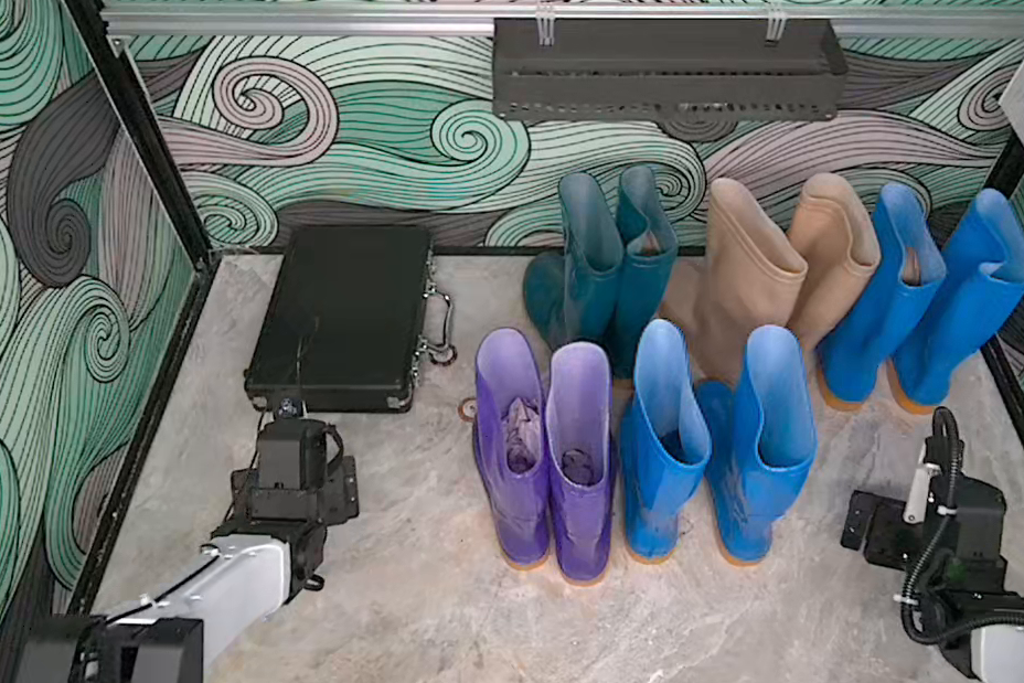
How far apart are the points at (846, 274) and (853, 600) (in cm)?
36.2
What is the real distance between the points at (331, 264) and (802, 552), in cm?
73.3
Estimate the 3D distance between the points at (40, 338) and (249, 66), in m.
0.420
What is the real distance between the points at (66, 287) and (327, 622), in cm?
49.9
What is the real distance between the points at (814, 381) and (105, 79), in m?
0.995
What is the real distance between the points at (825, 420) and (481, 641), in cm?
51.6
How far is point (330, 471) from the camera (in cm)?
84.5
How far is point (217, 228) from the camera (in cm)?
125.2
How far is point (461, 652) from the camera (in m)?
0.858
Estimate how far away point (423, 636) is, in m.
0.864
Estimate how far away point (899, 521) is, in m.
0.824
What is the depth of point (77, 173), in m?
0.965
